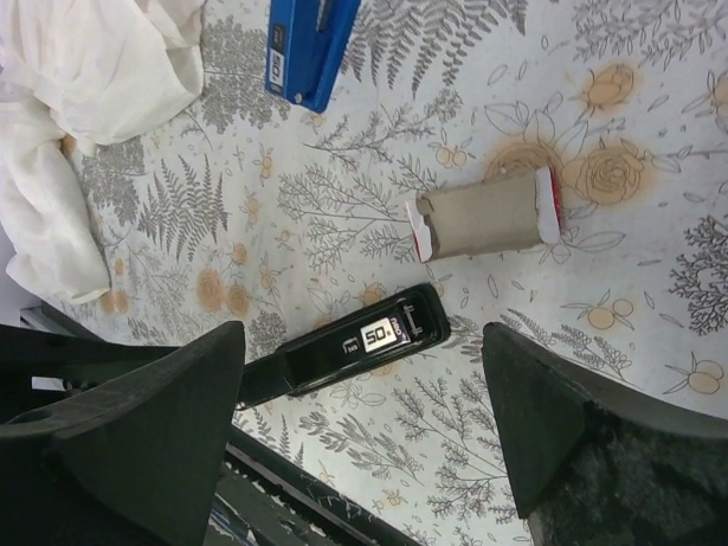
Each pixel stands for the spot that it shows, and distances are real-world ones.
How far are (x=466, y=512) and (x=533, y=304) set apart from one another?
13.4cm

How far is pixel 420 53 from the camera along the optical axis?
0.27 m

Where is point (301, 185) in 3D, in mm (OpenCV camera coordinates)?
(-45, -63, 333)

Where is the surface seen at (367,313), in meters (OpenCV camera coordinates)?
(0.002, 0.023, 0.264)

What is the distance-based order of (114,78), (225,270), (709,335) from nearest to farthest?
(709,335)
(225,270)
(114,78)

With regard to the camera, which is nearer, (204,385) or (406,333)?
(204,385)

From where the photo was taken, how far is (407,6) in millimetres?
267

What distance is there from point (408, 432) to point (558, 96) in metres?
0.21

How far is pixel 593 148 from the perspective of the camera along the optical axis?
21.5 centimetres

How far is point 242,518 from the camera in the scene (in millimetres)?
419

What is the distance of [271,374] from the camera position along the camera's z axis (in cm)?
28.1

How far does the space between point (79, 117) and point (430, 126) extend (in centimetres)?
37.8

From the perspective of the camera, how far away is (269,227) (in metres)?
0.36

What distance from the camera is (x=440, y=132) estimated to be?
26.2cm

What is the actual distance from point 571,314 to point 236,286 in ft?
0.87

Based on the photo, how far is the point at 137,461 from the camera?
0.260 feet

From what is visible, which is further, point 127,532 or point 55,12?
point 55,12

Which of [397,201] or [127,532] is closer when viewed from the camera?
[127,532]

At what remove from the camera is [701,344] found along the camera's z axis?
7.72 inches

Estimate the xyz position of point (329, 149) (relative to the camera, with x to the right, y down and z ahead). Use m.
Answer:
(-0.023, -0.083, 0.314)

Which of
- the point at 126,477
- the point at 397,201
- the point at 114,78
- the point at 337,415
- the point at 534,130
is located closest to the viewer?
the point at 126,477

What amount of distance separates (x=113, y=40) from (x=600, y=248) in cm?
43.2

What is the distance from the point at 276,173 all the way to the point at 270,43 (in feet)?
0.31
